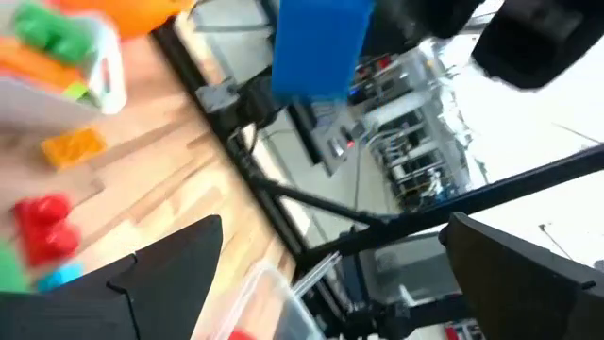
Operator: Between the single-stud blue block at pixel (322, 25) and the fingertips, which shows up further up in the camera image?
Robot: the single-stud blue block at pixel (322, 25)
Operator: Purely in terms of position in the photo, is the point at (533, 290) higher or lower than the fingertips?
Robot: lower
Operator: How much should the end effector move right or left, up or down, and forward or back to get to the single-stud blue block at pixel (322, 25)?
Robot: left 0.4 centimeters, up 6.8 centimeters and forward 2.4 centimeters
